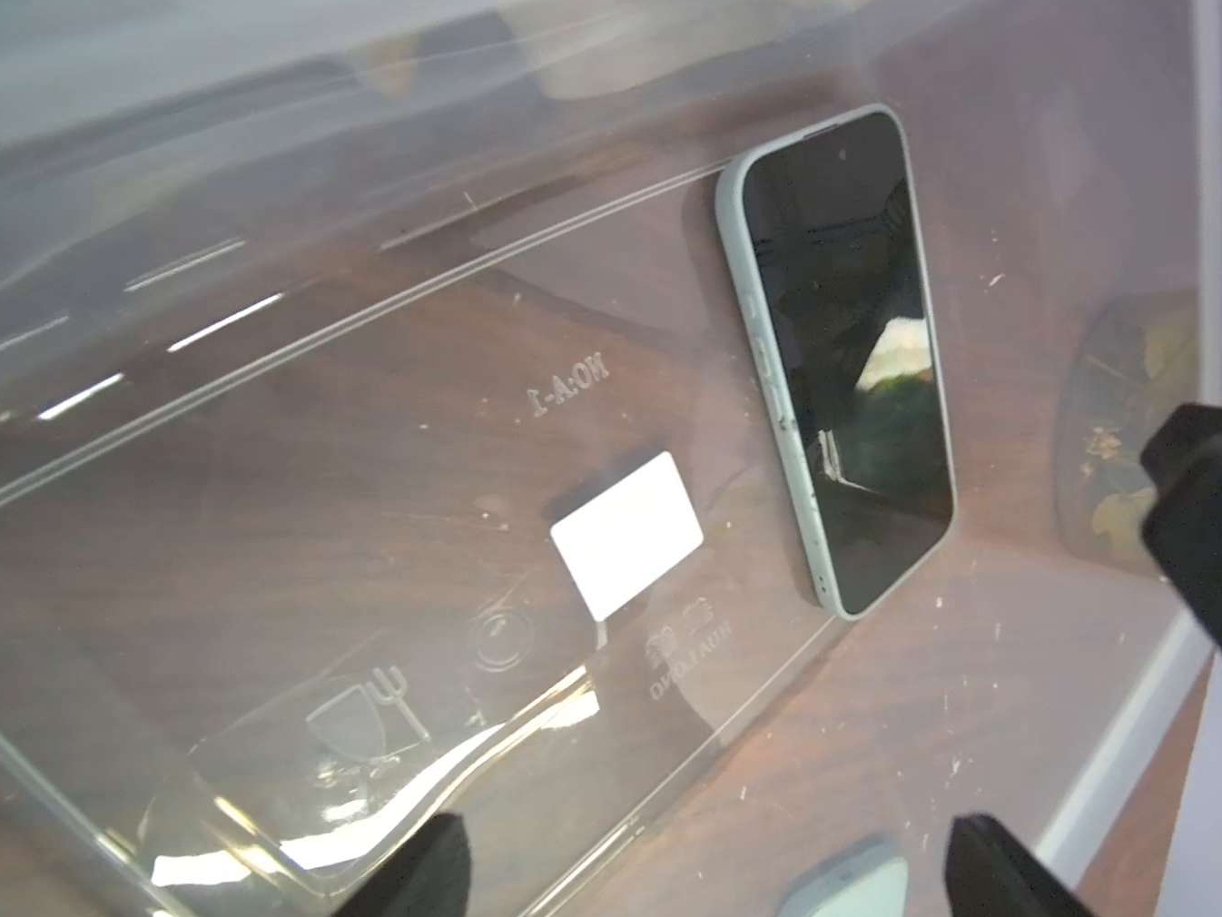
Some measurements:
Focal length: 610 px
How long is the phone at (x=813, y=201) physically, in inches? 6.2 inches
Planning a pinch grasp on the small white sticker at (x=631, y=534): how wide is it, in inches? 1.6 inches
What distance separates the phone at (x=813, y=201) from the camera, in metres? 0.188 metres
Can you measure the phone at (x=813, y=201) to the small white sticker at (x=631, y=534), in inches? 4.3 inches
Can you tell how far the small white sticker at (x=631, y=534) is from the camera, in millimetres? 178 millimetres
